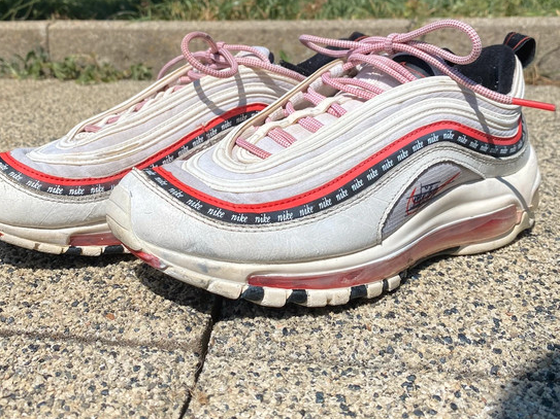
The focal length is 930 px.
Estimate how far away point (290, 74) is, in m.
0.616
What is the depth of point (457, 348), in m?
0.500
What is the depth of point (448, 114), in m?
0.548
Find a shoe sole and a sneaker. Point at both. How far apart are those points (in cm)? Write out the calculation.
Shoe sole: at (364, 266), depth ≈ 52.6 cm
Sneaker: at (113, 146), depth ≈ 57.7 cm
Difference in the image plane ≈ 16.4 cm
Depth difference = 57.7 − 52.6 = 5.1 cm
Straight-line distance = √(difference in the image plane² + depth difference²) = √(16.4² + 5.1²) = 17.2 cm
